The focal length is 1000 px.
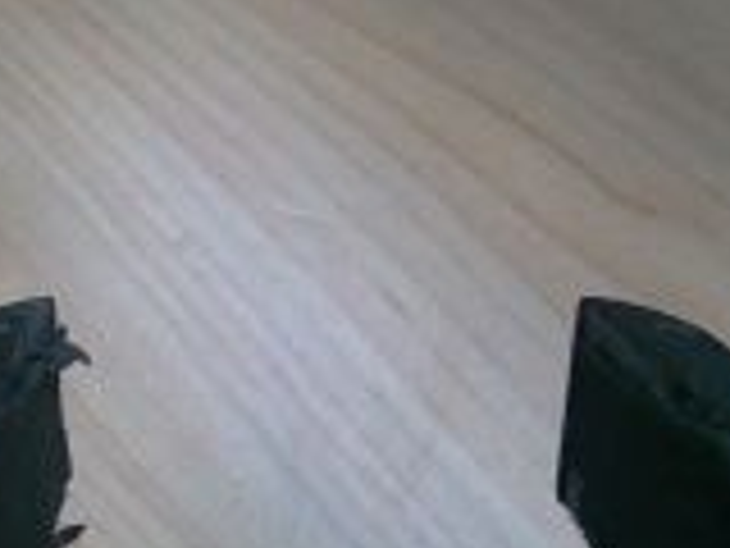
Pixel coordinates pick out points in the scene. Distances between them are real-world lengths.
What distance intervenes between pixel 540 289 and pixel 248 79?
73 millimetres

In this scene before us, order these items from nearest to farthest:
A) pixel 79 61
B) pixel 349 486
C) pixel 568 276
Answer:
pixel 349 486
pixel 568 276
pixel 79 61

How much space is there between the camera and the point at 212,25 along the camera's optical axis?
0.213m

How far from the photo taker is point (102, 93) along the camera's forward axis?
20.2 centimetres

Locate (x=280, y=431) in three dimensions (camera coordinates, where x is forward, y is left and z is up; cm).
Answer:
(16.6, 1.5, -2.7)

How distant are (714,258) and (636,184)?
0.020 metres

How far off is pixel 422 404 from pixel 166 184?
0.216 feet

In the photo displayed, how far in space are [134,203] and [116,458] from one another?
5.2 centimetres

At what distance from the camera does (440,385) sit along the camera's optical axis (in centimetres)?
17.1

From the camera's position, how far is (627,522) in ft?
0.301

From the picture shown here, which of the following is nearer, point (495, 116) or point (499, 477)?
point (499, 477)

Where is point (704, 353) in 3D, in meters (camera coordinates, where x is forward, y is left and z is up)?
(0.090, -0.029, -0.007)

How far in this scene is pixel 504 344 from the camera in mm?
176

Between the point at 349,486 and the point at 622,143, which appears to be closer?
the point at 349,486

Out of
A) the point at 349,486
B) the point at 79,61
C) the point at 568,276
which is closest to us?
the point at 349,486

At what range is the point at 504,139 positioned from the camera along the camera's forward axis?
199 mm

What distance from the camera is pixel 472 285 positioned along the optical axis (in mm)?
182

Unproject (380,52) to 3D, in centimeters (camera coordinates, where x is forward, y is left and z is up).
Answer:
(21.0, -0.2, 4.6)

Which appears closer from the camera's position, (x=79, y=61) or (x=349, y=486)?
(x=349, y=486)

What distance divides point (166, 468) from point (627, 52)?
0.410 ft

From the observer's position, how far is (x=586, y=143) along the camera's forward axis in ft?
0.653

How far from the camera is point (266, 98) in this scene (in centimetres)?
20.3

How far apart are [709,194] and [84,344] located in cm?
11.8
